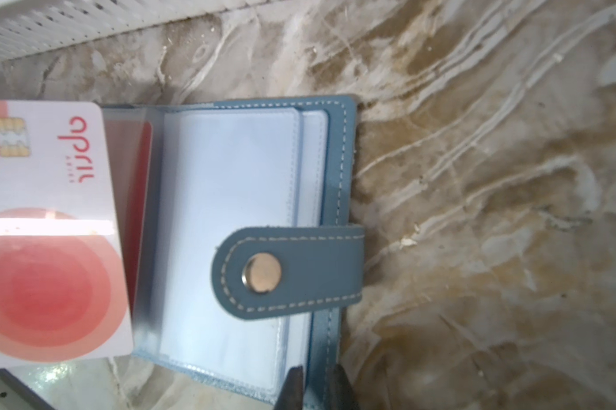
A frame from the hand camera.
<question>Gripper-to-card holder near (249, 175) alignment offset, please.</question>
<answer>Left: 2.3 cm, then up: 5.0 cm</answer>
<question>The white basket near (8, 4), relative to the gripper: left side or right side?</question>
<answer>Left</answer>
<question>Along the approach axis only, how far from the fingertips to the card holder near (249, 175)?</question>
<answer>Roughly 4.2 cm</answer>
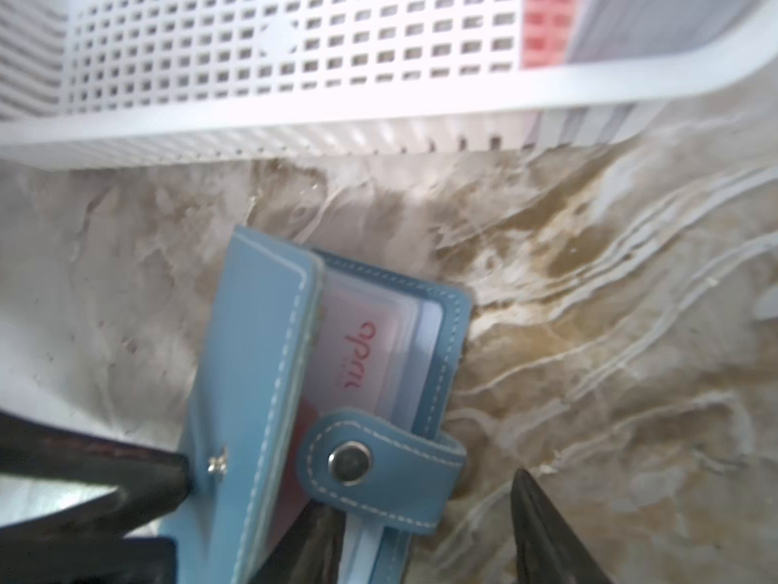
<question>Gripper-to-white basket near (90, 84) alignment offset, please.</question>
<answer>Left: 14.8 cm, then up: 10.0 cm</answer>
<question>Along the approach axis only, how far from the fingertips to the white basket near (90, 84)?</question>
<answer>Roughly 11.4 cm</answer>
